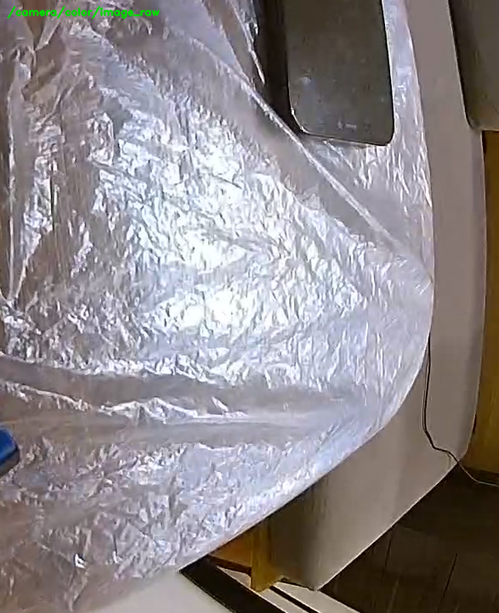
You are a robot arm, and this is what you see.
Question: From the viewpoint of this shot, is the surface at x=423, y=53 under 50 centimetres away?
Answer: no

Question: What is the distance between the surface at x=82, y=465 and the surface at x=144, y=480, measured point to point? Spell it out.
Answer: two centimetres

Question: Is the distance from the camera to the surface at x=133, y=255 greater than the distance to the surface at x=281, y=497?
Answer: no

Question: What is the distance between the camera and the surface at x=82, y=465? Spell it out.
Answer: twelve centimetres

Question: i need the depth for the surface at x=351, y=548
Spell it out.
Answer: one hundred five centimetres

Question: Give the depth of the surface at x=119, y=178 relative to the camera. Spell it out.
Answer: twelve centimetres

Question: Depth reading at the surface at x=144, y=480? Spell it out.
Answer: fourteen centimetres

